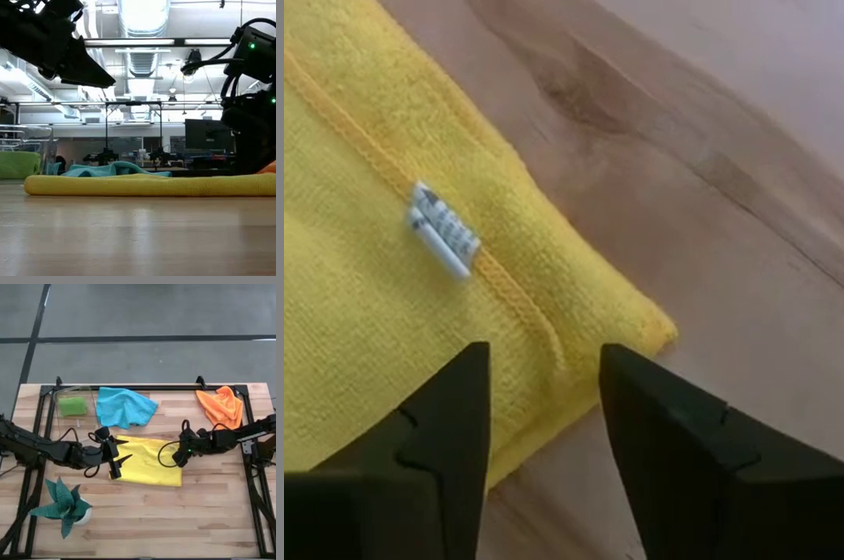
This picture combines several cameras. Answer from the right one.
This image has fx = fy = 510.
How long is the small white tag @ x=443, y=231 from one end to the other in millimeters? Digits only.
22
I'd like the distance from the camera to the small white tag @ x=443, y=231. [millimeters] Digits only.
116
